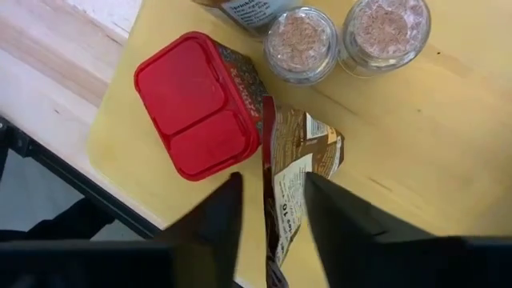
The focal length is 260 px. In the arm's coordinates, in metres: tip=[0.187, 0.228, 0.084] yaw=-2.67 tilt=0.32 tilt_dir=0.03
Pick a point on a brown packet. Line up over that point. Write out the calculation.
Brown packet: at (298, 180)
Going straight down, the gripper lands at: (279, 187)
Offset right in the image ≈ 0.007 m
Offset up in the image ≈ 0.001 m
Image right, in the arm's axes = (cos(yaw), sin(yaw)) = (cos(-2.67), sin(-2.67)) = (-0.891, -0.454)
Image up, in the arm's axes = (-sin(yaw), cos(yaw)) = (0.454, -0.891)
Move = offset right × image right + offset up × image up = 0.007 × (-0.891, -0.454) + 0.001 × (0.454, -0.891) = (-0.006, -0.004) m
Goal = tip + move = (0.187, 0.228) + (-0.006, -0.004) = (0.181, 0.224) m
Length of the move = √((-0.006)² + (-0.004)²) = 0.007 m
Already lined up (within 0.02 m)? 0.007 < 0.02, so yes
